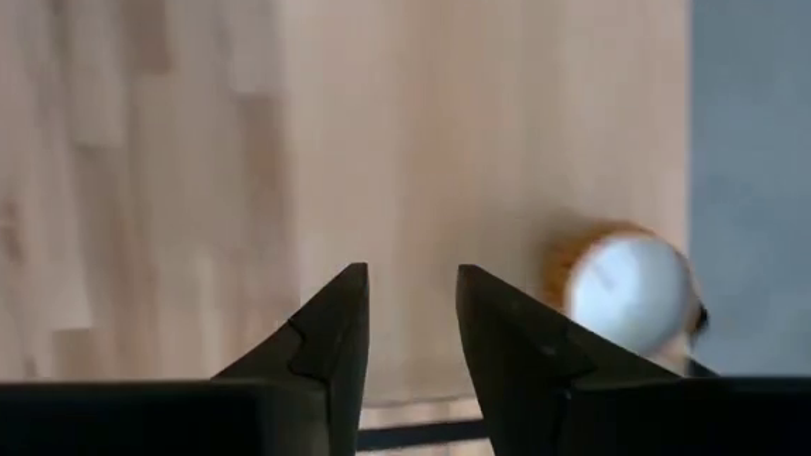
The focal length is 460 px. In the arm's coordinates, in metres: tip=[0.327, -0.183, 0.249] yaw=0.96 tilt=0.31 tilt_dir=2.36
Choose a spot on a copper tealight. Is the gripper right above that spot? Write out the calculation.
Copper tealight: at (618, 287)
Going straight down, the gripper lands at: (386, 229)
Offset right in the image: about 0.100 m
Offset up in the image: about -0.023 m
Image right, in the arm's axes = (cos(yaw), sin(yaw)) = (cos(0.96), sin(0.96)) = (0.574, 0.819)
Image up, in the arm's axes = (-sin(yaw), cos(yaw)) = (-0.819, 0.574)
Move = offset right * image right + offset up * image up = 0.100 * (0.574, 0.819) + (-0.023) * (-0.819, 0.574) = (0.076, 0.069) m
New position = tip + move = (0.327, -0.183) + (0.076, 0.069) = (0.403, -0.114) m
Length of the move = sqrt(0.076^2 + 0.069^2) = 0.103 m
Lined up (within 0.02 m)? 0.103 >= 0.02, so no
